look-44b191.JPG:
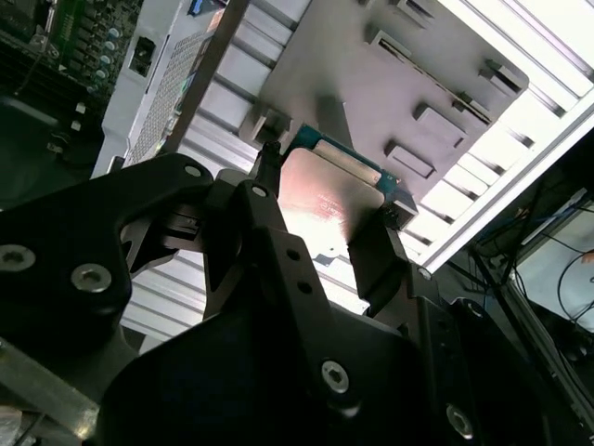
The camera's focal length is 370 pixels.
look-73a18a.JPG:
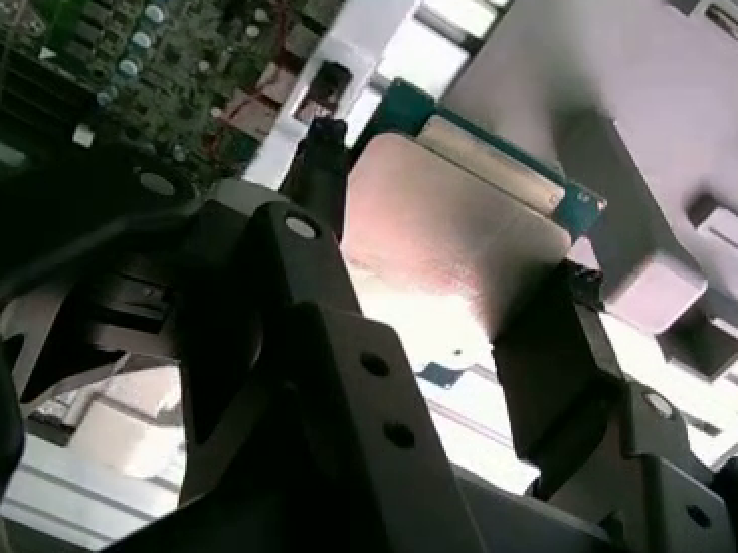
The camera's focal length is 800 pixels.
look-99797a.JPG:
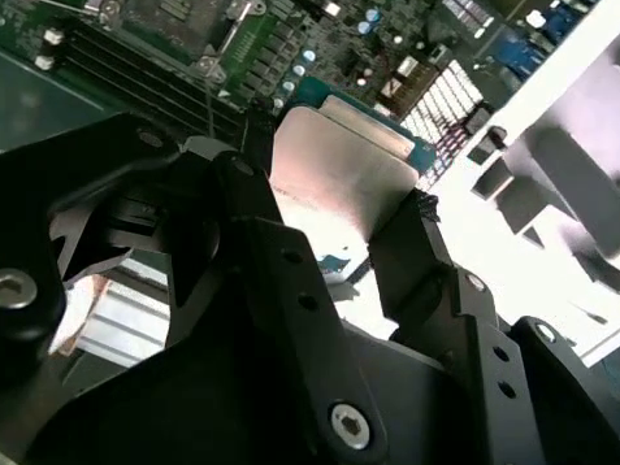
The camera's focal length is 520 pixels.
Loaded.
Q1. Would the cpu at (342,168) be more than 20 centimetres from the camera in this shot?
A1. No

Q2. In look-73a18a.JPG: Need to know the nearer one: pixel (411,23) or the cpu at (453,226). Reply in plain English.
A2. Pixel (411,23) and the cpu at (453,226) differ in depth, and the closer of them is the cpu at (453,226).

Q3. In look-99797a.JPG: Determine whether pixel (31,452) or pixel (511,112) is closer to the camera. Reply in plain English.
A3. Between pixel (31,452) and pixel (511,112), the one closer to the camera is pixel (31,452).

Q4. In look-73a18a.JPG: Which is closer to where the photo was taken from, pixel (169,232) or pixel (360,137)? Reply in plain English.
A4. Between pixel (169,232) and pixel (360,137), the one that comes first in depth is pixel (169,232).

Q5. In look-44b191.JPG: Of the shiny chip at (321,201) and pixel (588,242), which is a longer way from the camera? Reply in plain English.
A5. Out of the shiny chip at (321,201) and pixel (588,242), the one further from the camera is pixel (588,242).

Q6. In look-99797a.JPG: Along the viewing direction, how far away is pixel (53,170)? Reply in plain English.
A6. The distance between the lens and pixel (53,170) is 8.4 centimetres.

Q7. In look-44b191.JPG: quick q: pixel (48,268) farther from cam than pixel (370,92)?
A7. No

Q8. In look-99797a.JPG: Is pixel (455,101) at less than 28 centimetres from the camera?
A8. No

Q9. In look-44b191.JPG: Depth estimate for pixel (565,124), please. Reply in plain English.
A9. The camera's distance to pixel (565,124) comes out to 38.2 centimetres.

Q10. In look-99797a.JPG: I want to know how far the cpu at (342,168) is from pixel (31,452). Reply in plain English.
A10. The distance from the cpu at (342,168) to pixel (31,452) is 10.3 centimetres.

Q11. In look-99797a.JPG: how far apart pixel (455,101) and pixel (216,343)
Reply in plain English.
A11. The direct distance between pixel (455,101) and pixel (216,343) works out to 36.5 centimetres.

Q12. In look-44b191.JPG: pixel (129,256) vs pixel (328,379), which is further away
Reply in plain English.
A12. Out of pixel (129,256) and pixel (328,379), the one further from the camera is pixel (129,256).

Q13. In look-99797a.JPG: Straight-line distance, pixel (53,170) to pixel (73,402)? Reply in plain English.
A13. The straight-line distance between pixel (53,170) and pixel (73,402) is 4.1 centimetres.

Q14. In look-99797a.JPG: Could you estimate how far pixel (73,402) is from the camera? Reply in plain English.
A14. Looking through the camera, pixel (73,402) is about 6.1 centimetres away.

